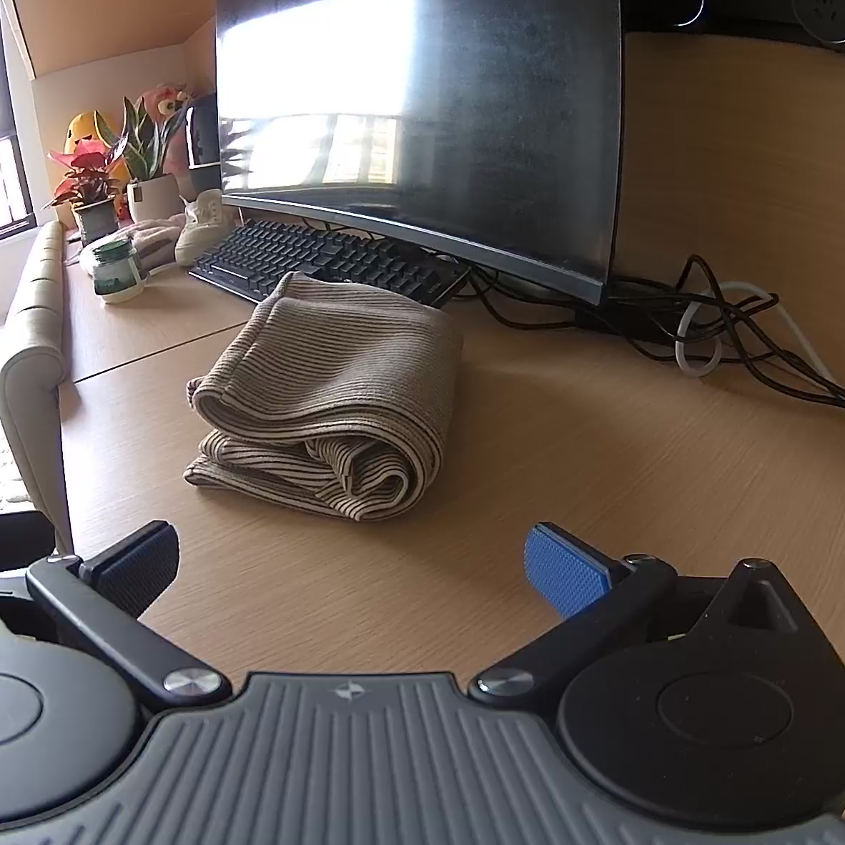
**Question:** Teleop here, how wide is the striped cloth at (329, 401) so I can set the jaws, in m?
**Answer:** 0.138 m

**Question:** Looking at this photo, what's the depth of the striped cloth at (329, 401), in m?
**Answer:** 0.287 m

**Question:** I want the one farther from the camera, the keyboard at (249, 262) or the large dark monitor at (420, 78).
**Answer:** the keyboard

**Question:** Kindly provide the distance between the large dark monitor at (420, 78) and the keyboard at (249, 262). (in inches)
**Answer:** 13.5 in

